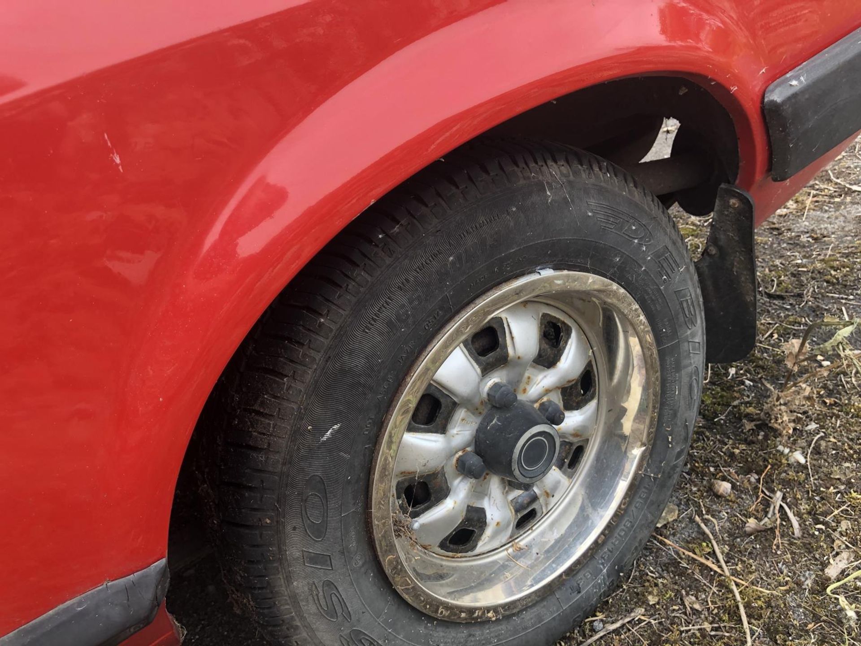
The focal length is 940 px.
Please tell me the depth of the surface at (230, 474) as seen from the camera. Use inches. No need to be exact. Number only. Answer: 29
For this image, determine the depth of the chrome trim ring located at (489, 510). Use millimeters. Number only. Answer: 930
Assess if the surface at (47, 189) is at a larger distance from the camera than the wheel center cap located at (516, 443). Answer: no
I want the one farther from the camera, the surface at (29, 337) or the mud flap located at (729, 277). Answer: mud flap located at (729, 277)
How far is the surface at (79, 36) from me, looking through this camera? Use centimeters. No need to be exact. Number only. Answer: 57
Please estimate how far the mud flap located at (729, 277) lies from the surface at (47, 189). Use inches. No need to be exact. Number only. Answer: 27
